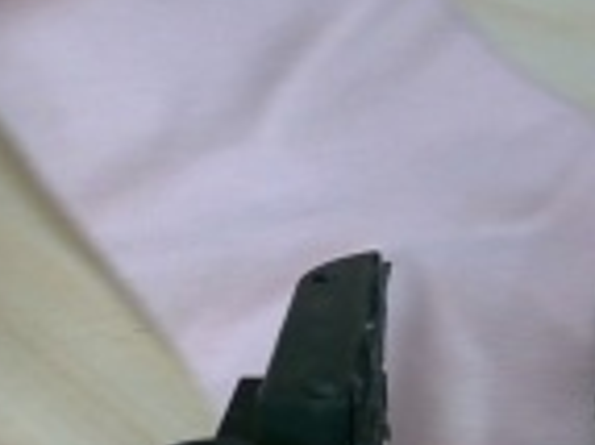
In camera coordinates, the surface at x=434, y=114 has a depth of 17.0 centimeters.
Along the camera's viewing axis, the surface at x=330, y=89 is 17.7 centimeters out.
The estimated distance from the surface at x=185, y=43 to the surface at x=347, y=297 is 10.8 centimeters.
